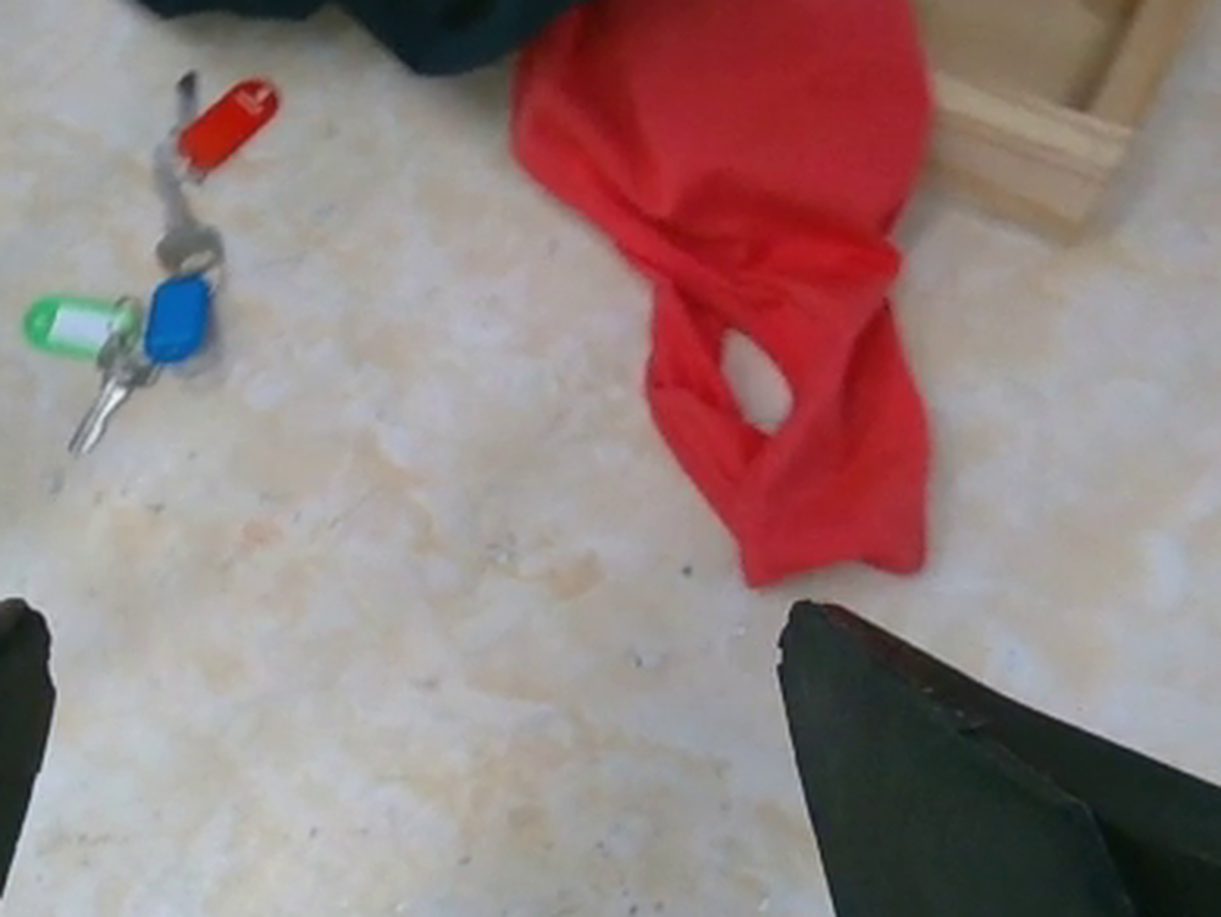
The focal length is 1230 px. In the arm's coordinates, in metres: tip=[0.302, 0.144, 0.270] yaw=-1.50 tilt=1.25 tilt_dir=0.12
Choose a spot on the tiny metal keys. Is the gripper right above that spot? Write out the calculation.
Tiny metal keys: pixel (180, 314)
Where the gripper would land: (547, 820)
Gap right in the picture: about -0.132 m
Gap up in the picture: about 0.183 m
Picture right, in the arm's axes = (cos(yaw), sin(yaw)) = (cos(-1.50), sin(-1.50)) = (0.071, -0.997)
Picture up, in the arm's axes = (-sin(yaw), cos(yaw)) = (0.997, 0.071)
Move = gap right * picture right + gap up * picture up = -0.132 * (0.071, -0.997) + 0.183 * (0.997, 0.071) = (0.173, 0.145) m
Goal = tip + move = (0.302, 0.144) + (0.173, 0.145) = (0.475, 0.289) m
Length of the move = sqrt(0.173^2 + 0.145^2) = 0.226 m
Lined up (within 0.02 m)? 0.226 >= 0.02, so no
